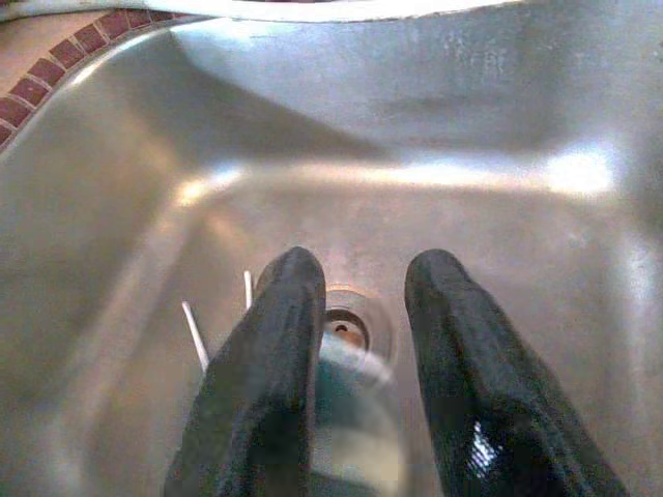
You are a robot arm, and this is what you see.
Input: How far away from the viewer does the point at 412,46 sit, in mm?
Output: 239 mm
Input: From the camera, how far is the point at 372,195, in mm?
Output: 341 mm
Input: Has the point at 579,211 got more than 100 mm of space between it and the camera? (yes/no)
Output: yes
Input: For the point at 305,39 and the point at 73,18, whose distance to the camera is larger?
Output: the point at 73,18
Input: What is the distance between the point at 73,18 and the point at 630,206, measured point to point, in mm?
Output: 400 mm
Input: Taking depth into account, what's the distance between the point at 579,211 and the point at 305,39, in mm?
Output: 210 mm
